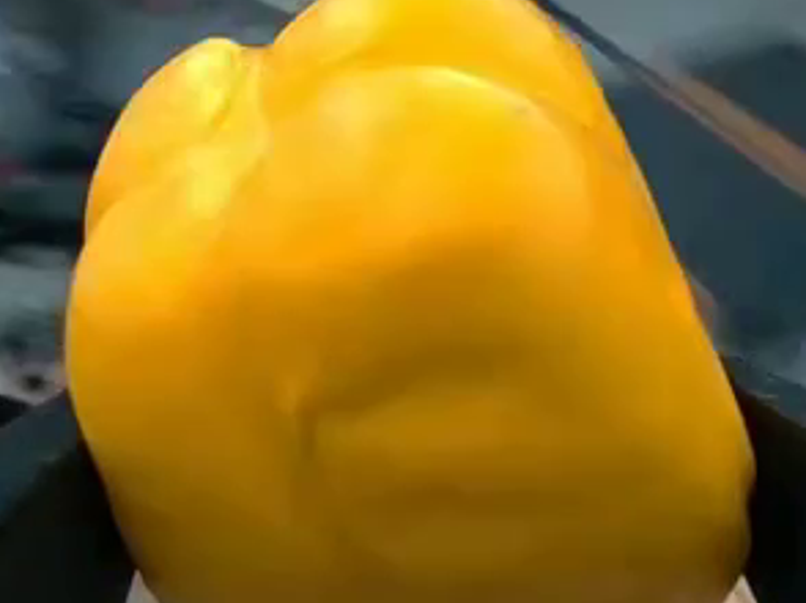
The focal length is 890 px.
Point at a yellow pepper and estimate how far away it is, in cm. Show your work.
Pixel: (412, 431)
Edges: (112, 492), (673, 257)
Apparent size = √((673 − 112)² + (492 − 257)²) = 608 px
Physical size ≈ 5.8 cm
Depth = focal length × physical size ÷ apparent size = 890 × 5.8 ÷ 608 = 8.5 cm
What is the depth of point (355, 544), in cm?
8.3
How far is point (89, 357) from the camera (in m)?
0.083
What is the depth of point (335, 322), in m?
0.077
